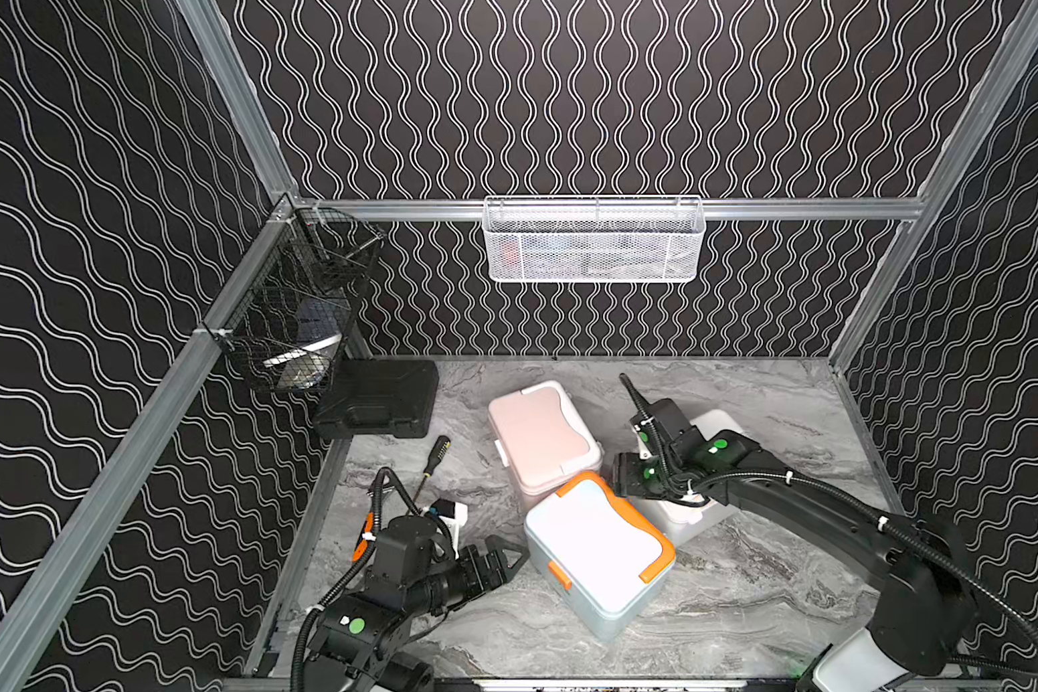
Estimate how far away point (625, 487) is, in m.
0.737
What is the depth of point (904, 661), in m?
0.473
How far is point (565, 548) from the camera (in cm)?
76.9
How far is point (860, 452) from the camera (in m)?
1.066
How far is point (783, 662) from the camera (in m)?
0.807
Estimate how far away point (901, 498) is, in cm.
104.4
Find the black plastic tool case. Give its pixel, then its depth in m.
(401, 395), 1.093 m
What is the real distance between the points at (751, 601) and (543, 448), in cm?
44.8
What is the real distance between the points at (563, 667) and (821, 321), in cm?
94.7
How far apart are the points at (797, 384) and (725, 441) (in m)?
0.688
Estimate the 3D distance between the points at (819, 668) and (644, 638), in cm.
27.7
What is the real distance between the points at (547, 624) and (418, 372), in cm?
61.5
